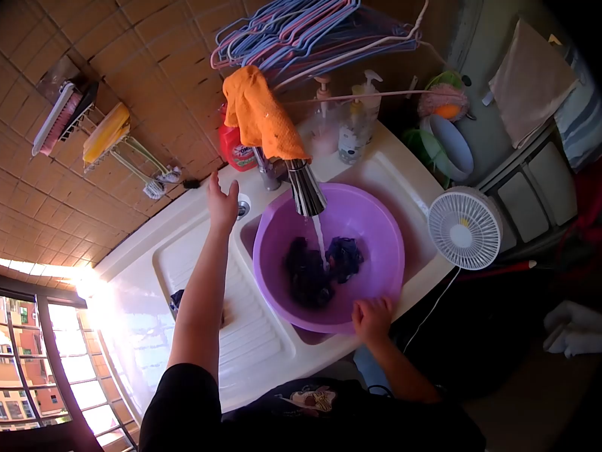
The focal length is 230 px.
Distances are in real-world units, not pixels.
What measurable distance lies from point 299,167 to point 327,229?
0.49m

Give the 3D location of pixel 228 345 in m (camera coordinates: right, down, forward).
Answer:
(-0.192, 0.327, 0.552)

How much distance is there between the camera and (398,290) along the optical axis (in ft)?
1.87

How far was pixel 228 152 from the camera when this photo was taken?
54.9 cm

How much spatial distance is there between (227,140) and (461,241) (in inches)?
24.56

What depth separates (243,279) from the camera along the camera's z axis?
2.027ft

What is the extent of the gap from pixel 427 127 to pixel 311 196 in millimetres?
615

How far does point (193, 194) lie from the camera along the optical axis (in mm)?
638

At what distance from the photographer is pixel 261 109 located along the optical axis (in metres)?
0.25

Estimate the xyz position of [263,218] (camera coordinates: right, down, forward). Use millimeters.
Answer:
(-100, -20, 624)

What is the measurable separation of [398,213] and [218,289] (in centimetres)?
54.8

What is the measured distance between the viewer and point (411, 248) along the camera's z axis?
26.28 inches

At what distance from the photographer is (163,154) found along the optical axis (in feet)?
1.57

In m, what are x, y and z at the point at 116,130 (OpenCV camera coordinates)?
(-0.312, -0.171, 0.279)

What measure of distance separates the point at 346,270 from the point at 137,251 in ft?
2.25

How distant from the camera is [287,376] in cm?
49.8

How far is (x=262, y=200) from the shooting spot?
2.164ft

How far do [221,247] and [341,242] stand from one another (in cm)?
40.8
